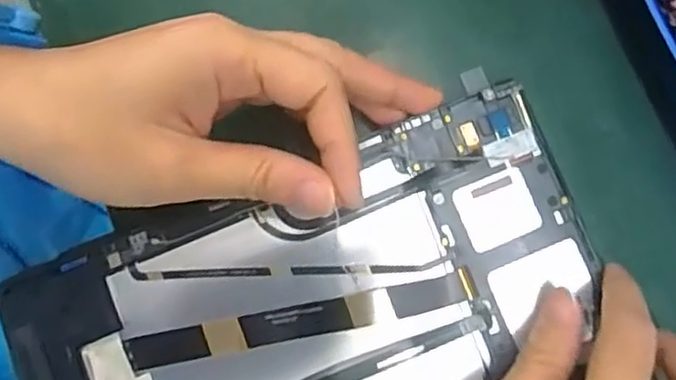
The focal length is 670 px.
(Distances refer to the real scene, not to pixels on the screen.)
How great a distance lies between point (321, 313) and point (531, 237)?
3.77 inches

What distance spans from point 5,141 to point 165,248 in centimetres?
8.2

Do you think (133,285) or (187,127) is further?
(133,285)

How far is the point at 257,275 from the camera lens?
0.297m

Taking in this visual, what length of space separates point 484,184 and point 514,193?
0.045 ft

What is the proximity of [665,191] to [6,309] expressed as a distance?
0.959 feet

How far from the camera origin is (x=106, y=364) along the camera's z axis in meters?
0.298

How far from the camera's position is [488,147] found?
11.42 inches

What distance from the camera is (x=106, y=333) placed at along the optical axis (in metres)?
0.299

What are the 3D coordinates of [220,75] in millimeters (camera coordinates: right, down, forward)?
(-40, -40, 233)

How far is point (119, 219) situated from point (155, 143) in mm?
76

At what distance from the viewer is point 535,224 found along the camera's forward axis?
0.289m

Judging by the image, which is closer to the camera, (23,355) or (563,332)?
(563,332)

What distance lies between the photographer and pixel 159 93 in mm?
231

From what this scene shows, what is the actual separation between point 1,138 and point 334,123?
0.376 feet

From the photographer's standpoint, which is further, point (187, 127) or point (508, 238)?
point (508, 238)

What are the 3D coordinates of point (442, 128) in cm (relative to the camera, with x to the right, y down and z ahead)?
(4.7, -2.8, 29.2)

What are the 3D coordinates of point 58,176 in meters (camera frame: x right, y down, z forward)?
(-0.097, -0.006, 0.247)

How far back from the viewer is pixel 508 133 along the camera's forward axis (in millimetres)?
289

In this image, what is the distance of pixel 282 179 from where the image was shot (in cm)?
24.9

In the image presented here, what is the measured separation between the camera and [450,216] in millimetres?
291
